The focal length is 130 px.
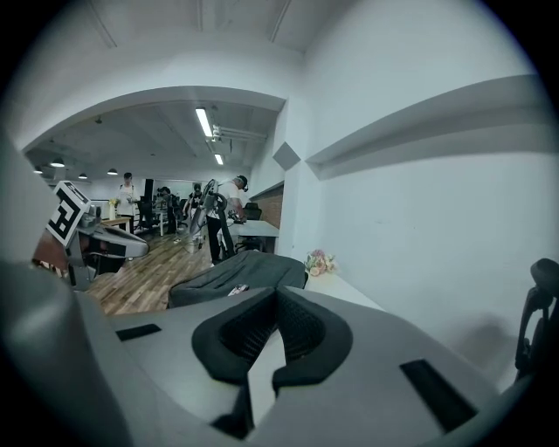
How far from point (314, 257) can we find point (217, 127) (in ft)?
10.745

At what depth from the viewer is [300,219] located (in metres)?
1.050

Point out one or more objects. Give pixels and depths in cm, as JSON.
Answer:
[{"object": "bag", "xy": [236, 275], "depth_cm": 44.9}]

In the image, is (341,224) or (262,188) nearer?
(341,224)

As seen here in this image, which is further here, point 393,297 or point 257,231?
point 257,231

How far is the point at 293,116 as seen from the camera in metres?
0.942

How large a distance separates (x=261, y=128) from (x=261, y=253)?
337.2 cm

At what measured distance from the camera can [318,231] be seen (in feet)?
3.446

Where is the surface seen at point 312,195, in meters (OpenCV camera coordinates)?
(0.270, -0.221, 1.048)

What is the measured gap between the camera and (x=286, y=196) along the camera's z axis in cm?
128.3

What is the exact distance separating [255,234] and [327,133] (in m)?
1.336

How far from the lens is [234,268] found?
0.478 m

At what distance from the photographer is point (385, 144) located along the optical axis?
49.2 centimetres

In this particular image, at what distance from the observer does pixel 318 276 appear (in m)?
0.566

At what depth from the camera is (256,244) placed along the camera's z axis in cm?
227.2

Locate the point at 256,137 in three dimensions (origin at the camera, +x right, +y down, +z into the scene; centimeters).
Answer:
(-55.2, -204.2, 283.1)

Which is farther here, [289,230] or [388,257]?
[289,230]

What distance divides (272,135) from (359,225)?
2451mm
